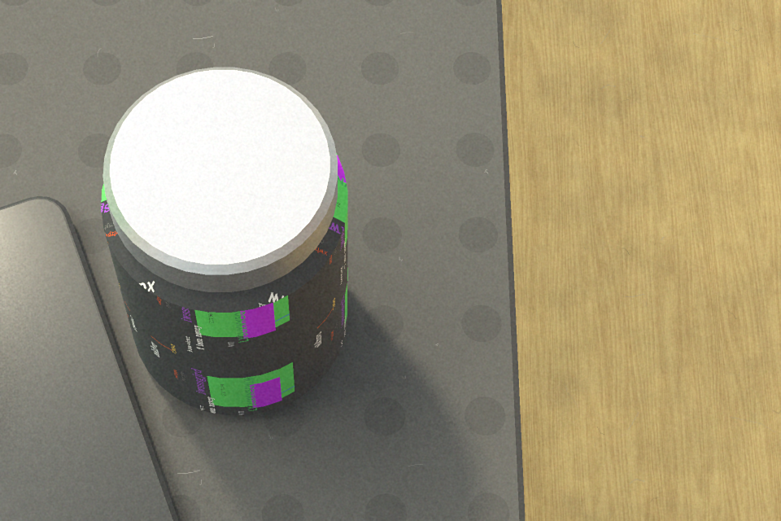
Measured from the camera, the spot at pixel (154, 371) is 55 centimetres away.
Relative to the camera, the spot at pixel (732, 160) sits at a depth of 162 centimetres.
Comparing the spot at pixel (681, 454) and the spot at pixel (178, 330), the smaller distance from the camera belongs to the spot at pixel (178, 330).
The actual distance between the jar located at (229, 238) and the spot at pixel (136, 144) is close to 4 centimetres.
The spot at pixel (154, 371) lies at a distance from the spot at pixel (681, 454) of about 100 centimetres.
